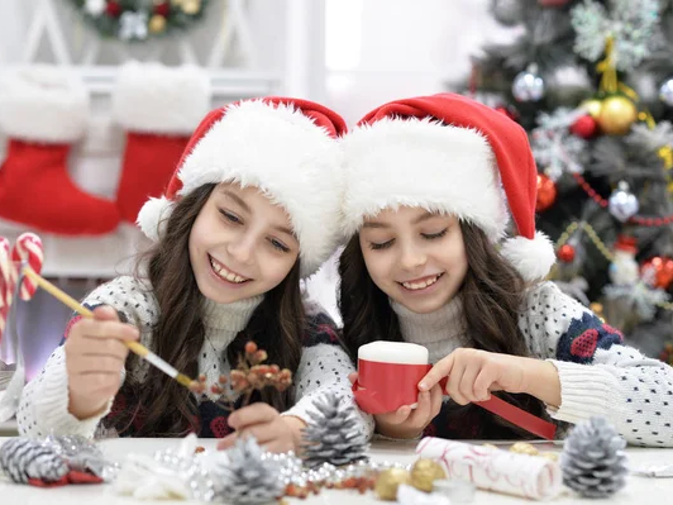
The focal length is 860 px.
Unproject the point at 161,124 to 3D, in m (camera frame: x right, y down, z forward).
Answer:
(-0.52, -0.38, 2.56)

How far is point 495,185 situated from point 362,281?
0.85 feet

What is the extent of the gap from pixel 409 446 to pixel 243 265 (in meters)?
0.33

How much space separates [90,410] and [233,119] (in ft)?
1.71

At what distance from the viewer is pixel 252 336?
133 cm

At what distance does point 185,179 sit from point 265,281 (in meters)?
0.21

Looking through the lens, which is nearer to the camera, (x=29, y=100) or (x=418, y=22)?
(x=29, y=100)

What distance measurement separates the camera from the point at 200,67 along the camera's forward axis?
9.73 feet

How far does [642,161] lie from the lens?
2.27 m

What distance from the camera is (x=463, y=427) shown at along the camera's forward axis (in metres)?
1.32

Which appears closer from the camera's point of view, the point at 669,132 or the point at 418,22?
the point at 669,132

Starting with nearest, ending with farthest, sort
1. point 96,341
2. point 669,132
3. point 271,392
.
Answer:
point 96,341 < point 271,392 < point 669,132

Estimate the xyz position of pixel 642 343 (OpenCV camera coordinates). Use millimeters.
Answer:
(804, 240, 2259)

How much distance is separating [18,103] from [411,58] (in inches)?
51.3

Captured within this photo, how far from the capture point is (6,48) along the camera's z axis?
9.93 ft

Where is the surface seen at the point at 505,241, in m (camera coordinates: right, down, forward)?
(0.27, -0.02, 1.37)

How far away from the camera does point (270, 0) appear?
9.75 feet

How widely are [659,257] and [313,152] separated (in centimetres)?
138

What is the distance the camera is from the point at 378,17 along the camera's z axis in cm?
297

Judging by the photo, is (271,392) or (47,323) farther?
(47,323)

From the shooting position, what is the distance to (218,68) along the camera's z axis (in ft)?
9.93

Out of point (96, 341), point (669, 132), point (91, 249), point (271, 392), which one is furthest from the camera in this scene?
point (91, 249)

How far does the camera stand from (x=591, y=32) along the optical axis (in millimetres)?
2249
